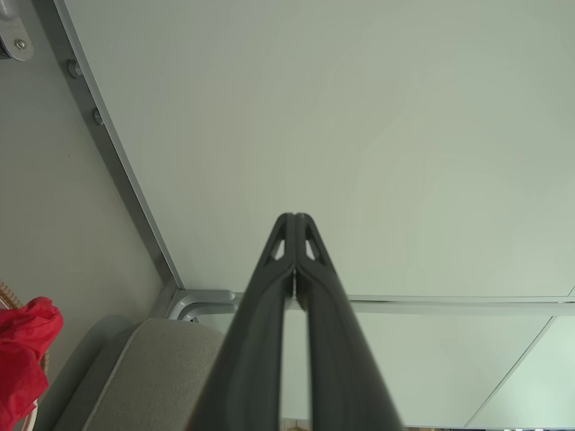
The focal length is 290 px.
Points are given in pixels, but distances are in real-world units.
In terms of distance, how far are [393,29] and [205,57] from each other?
12.62 inches

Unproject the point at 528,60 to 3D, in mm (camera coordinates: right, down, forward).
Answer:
(391, -251, 445)

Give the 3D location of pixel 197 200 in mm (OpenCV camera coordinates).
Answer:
(-214, -36, 698)

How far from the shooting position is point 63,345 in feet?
1.849

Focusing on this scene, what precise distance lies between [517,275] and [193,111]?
864mm

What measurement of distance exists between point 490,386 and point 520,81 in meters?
1.072

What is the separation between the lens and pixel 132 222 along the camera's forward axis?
785 millimetres

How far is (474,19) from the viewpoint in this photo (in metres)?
0.423

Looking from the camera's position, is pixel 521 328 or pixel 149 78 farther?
pixel 521 328

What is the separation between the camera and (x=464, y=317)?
826 millimetres

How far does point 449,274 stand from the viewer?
0.747m

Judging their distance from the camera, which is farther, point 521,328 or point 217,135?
point 521,328

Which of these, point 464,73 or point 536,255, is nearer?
point 464,73

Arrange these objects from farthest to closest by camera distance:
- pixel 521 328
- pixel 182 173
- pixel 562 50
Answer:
pixel 521 328 > pixel 182 173 > pixel 562 50

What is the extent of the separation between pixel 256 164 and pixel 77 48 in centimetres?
40.1

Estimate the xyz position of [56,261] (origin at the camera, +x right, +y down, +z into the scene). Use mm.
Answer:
(-451, 91, 553)

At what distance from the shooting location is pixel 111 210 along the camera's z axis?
2.322 ft

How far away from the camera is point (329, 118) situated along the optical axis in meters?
0.551

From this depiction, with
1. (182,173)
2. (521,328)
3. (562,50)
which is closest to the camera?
(562,50)

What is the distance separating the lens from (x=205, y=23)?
473mm

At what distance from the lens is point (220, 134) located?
593 mm

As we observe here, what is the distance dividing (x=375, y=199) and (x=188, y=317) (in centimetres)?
68.6

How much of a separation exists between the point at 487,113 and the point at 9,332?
0.780 m
